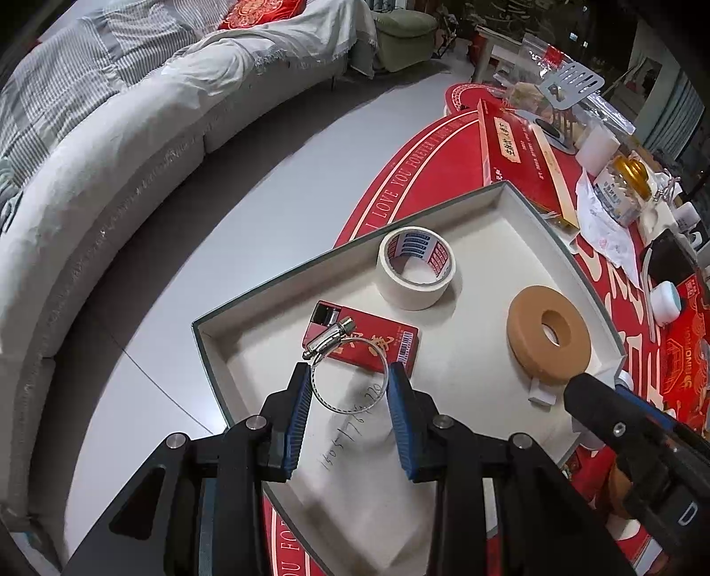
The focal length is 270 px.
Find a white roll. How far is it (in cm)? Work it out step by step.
Pixel: (410, 240)
Edges: (409, 310), (422, 227)
Apparent size = sqrt((422 - 409)^2 + (310 - 227)^2) = 84 px
Actual size: about 5.8 cm
Depth = focal length * actual size / apparent size = 270 * 5.8 / 84 = 18.6 cm
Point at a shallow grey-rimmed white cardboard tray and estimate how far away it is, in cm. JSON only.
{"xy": [351, 504], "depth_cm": 13.5}
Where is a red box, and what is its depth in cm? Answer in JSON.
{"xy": [398, 340], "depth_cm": 16.7}
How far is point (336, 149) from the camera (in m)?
0.911
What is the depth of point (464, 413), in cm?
15.9
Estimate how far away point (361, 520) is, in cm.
13.0
